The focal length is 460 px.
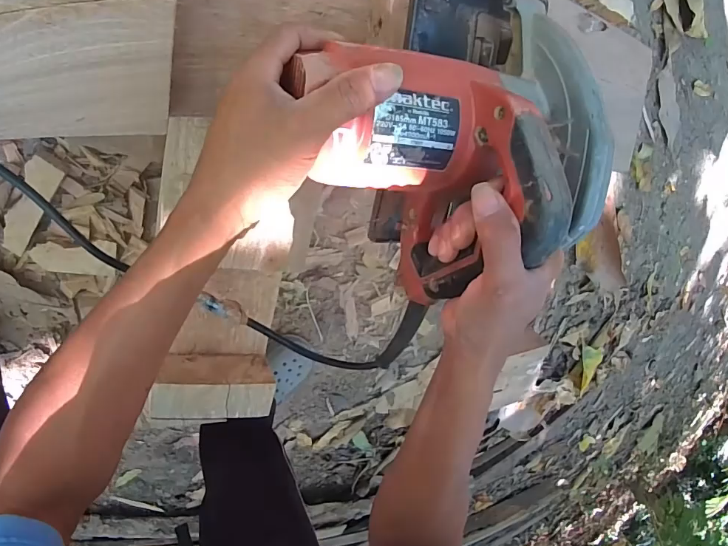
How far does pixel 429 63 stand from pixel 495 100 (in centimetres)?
4.7

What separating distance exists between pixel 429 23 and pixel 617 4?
85.0 cm

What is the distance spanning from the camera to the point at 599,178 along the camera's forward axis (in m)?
0.278

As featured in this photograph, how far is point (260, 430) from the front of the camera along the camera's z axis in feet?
2.496

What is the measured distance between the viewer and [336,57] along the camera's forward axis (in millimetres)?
239

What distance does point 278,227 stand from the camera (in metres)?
0.499

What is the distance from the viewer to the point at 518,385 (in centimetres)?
107.4

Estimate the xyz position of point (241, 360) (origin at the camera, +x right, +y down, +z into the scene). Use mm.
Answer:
(-173, 128, 629)

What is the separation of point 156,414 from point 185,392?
55 millimetres

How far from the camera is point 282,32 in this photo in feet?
0.777

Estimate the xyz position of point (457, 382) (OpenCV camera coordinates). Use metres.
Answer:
(0.067, 0.076, 0.307)

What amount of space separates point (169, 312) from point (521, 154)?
21.6cm

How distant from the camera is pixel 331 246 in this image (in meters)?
0.836

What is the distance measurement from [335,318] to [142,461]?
0.565m

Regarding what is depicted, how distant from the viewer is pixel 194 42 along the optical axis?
0.318 metres

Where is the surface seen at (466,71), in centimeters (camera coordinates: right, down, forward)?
(7.2, -13.0, 27.4)

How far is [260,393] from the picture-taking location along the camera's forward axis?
0.605m
